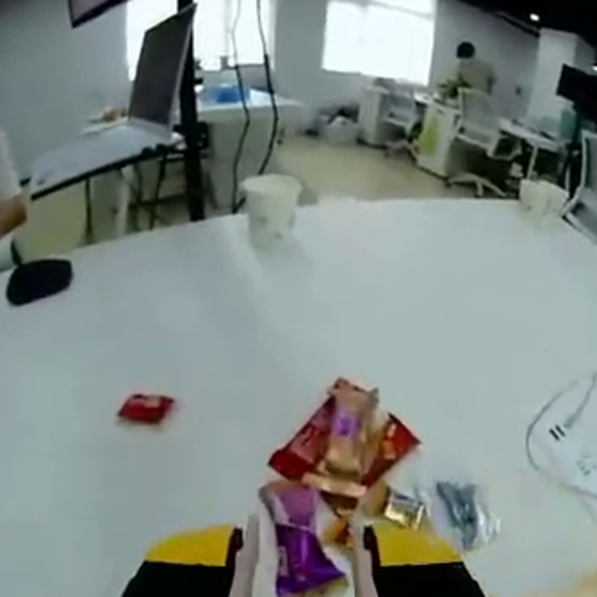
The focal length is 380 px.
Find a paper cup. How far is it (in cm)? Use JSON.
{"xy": [271, 196], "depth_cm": 42.3}
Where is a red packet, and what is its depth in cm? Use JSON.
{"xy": [141, 408], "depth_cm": 26.9}
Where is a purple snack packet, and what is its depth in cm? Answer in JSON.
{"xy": [307, 574], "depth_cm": 18.8}
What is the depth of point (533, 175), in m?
2.742
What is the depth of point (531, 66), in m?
3.606
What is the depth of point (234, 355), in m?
0.332
